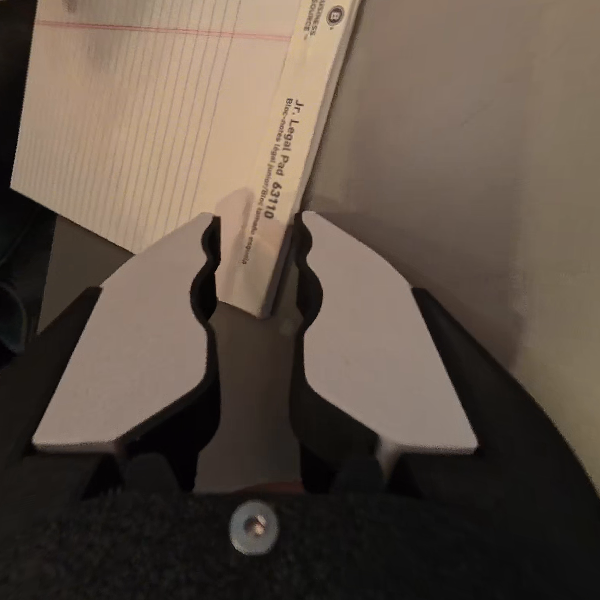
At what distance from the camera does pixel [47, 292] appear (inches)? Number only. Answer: 9.1
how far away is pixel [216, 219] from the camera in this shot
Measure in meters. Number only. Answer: 0.116
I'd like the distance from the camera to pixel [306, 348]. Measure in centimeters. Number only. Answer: 8.1
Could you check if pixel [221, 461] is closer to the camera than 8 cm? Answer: No.
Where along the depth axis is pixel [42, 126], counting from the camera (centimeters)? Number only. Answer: 21.4
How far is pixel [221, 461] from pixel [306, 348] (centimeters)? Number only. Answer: 11.9
